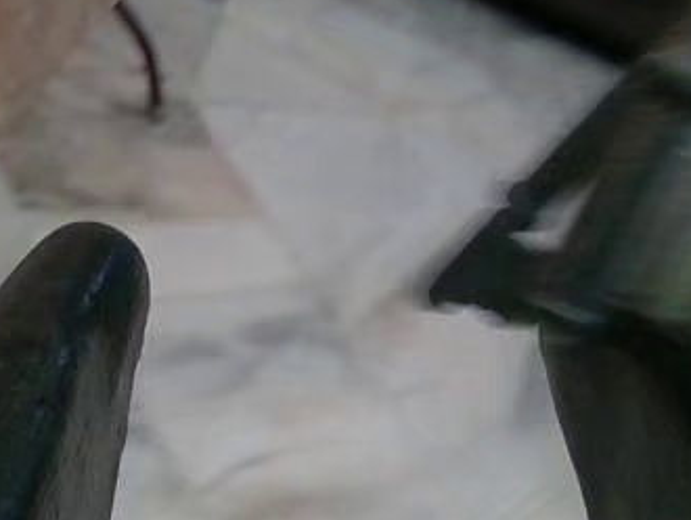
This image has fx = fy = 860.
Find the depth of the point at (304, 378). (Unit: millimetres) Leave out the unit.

982

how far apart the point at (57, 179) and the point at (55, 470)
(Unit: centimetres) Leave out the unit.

103.9

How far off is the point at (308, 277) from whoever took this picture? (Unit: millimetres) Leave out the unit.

1090

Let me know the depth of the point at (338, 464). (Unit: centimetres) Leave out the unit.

92.6

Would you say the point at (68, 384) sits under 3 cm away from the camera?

nope

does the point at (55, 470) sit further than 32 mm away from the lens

yep

